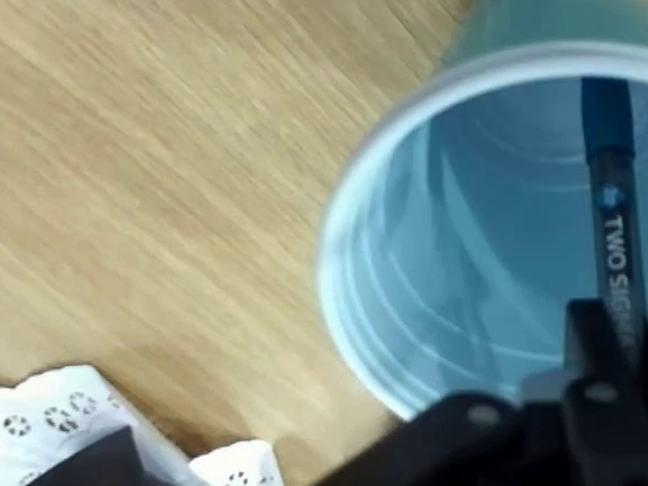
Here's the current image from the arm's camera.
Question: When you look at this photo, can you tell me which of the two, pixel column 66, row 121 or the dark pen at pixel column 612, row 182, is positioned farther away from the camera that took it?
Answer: Pixel column 66, row 121, by depth.

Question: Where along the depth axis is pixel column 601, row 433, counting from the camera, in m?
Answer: 0.108 metres or so.

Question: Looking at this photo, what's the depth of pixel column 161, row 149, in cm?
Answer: About 29.4 centimetres from the camera.

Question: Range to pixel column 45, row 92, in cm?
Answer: 29.2 centimetres.

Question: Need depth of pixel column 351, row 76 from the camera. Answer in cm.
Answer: Roughly 26.3 centimetres from the viewpoint.

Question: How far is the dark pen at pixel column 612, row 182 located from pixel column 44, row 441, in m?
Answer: Roughly 0.310 metres.

